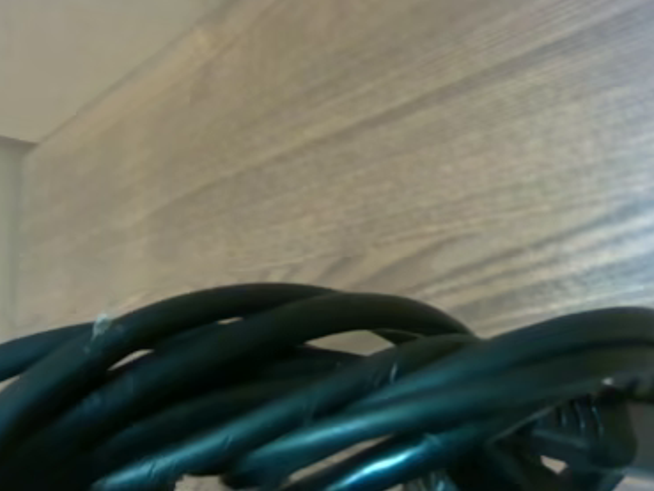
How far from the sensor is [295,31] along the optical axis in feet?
1.496

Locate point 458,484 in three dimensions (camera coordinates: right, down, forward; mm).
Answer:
(16, 29, 71)

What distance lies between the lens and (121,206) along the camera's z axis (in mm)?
631

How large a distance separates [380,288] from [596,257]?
13.3 cm

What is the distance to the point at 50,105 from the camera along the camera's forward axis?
0.706m

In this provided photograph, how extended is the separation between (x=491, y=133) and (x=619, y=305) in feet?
0.376

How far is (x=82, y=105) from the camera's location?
27.98 inches

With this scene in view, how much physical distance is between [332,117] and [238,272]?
15.0 centimetres

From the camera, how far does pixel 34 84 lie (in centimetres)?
65.3

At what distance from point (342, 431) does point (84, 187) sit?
716 millimetres

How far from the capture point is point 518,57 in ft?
1.059

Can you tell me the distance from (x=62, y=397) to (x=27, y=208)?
0.880 metres

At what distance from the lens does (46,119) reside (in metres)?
0.746

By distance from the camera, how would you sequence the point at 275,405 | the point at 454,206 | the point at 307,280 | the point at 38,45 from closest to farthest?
the point at 275,405, the point at 454,206, the point at 307,280, the point at 38,45

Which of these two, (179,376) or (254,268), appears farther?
(254,268)

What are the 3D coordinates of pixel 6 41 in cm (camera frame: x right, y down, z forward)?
(-32.8, -20.9, 56.4)

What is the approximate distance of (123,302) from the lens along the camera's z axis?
23.87 inches

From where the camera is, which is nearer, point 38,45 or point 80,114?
point 38,45

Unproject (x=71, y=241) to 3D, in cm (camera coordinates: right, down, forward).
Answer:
(-32.7, -0.5, 71.9)

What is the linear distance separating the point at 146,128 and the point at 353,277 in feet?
1.112

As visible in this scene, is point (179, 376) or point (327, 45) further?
point (327, 45)

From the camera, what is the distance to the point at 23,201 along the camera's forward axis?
857 mm

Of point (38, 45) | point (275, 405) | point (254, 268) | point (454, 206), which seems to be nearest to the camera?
point (275, 405)
